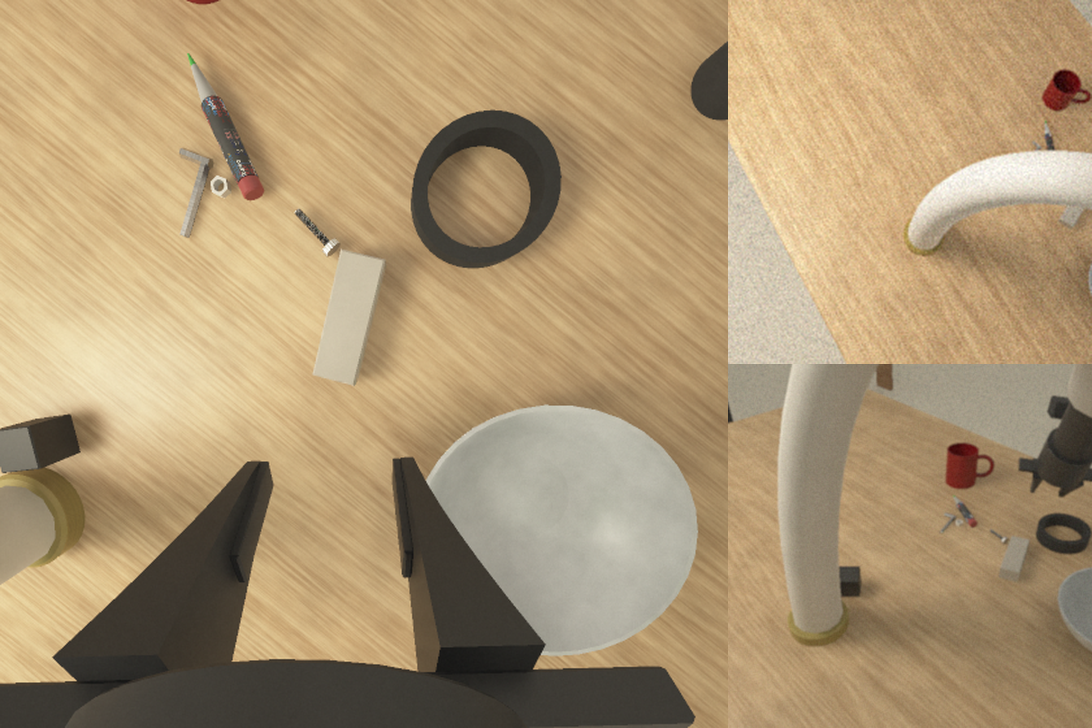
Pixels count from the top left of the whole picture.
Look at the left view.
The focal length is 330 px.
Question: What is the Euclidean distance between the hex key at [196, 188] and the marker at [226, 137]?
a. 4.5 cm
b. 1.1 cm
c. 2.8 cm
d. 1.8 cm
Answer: a

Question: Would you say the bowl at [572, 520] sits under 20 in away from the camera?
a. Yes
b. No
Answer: a

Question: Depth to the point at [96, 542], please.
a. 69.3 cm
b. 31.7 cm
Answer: b

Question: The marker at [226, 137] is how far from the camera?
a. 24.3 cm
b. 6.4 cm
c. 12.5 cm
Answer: a

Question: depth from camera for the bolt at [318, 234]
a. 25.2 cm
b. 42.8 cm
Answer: a

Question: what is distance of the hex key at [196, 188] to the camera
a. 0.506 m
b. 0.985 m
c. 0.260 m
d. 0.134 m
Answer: c

